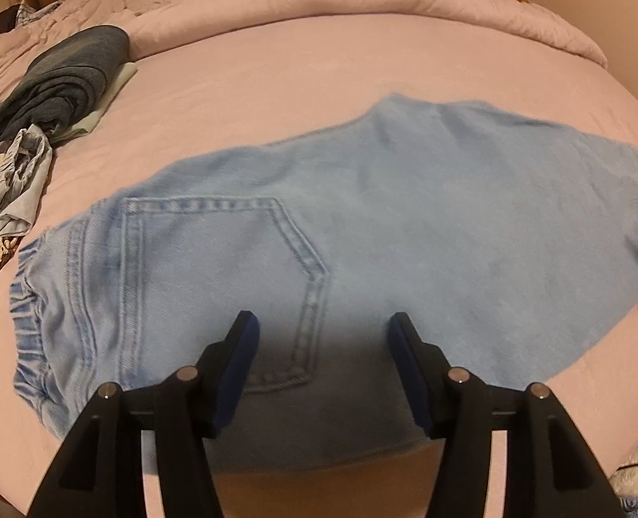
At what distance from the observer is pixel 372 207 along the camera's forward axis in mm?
149

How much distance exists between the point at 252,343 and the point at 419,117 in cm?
18.2

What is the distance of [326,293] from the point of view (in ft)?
0.42

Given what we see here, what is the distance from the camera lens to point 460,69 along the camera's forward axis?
0.24m

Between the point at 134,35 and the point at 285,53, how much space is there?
292 mm

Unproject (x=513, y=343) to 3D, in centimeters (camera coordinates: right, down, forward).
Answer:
(9.3, 4.2, 11.3)

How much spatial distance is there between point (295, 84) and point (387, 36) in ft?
0.60

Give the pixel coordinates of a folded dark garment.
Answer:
[62, 75]

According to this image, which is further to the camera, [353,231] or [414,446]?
[353,231]

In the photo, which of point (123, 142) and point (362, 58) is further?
point (362, 58)

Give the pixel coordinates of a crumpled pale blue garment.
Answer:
(11, 192)

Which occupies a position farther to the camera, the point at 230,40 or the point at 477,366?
the point at 230,40

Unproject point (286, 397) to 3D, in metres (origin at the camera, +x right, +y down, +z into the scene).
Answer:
(-0.013, 0.056, 0.106)

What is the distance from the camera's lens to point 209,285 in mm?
126

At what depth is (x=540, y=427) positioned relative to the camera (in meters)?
0.05

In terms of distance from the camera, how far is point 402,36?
0.29 meters

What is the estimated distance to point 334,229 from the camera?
14.3 cm

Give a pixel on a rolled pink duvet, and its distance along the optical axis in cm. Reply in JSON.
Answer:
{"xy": [373, 0], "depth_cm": 32.4}

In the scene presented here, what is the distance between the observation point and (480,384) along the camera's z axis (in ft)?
0.23

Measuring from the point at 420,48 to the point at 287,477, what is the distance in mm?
410
